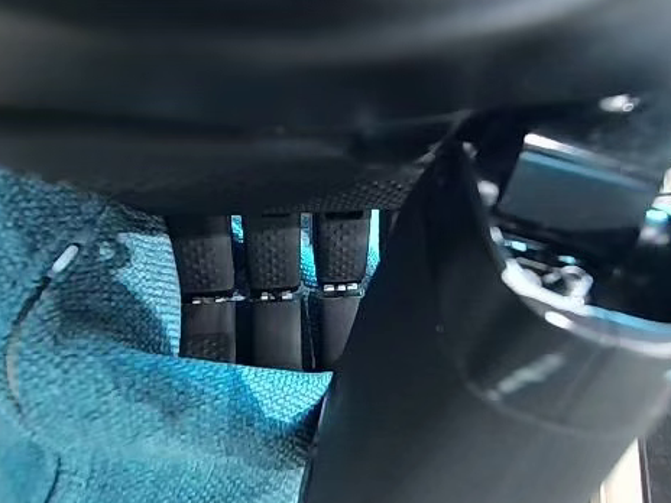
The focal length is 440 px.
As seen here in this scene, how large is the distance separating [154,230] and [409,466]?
6.2cm

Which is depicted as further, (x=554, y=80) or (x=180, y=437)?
(x=180, y=437)

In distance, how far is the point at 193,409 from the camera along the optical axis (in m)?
0.081

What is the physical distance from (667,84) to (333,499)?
0.082 metres

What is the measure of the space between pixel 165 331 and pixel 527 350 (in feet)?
0.213

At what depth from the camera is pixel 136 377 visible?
0.252 ft

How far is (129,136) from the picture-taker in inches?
2.39

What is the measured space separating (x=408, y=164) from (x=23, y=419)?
0.077 m

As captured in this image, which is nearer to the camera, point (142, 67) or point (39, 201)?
point (142, 67)

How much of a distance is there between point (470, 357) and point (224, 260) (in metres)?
0.058

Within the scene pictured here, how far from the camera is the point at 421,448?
2.62 inches

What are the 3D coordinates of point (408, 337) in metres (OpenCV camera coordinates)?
(0.011, 0.013, 0.064)

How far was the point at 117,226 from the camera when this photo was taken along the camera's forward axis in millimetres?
80

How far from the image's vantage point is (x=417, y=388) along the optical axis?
0.211ft

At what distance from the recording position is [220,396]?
3.27 inches

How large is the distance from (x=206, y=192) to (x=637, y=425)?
2.86 inches

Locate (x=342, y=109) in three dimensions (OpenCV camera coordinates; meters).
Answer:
(0.001, -0.019, 0.057)

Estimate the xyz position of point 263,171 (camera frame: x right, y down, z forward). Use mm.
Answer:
(-12, -13, 71)

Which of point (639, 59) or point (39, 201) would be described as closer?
point (639, 59)

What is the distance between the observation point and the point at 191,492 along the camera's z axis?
90mm

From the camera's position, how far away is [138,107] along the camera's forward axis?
56mm
